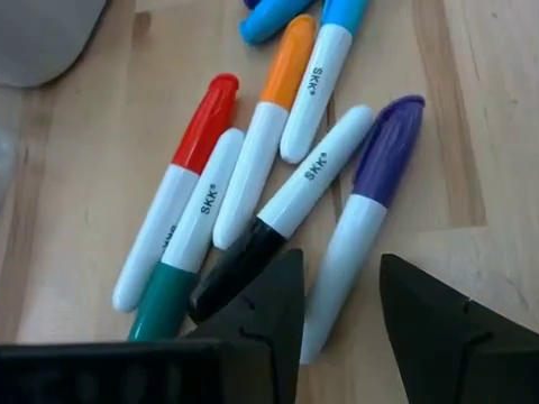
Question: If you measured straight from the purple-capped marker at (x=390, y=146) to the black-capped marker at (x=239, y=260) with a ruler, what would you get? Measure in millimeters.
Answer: ~57 mm.

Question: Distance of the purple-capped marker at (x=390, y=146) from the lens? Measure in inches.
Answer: ~4.3 in.

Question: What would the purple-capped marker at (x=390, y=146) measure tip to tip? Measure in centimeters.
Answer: ~8.6 cm.

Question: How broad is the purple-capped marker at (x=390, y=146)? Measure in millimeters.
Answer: ~11 mm.

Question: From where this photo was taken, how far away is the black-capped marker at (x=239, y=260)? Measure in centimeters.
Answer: ~11.0 cm.

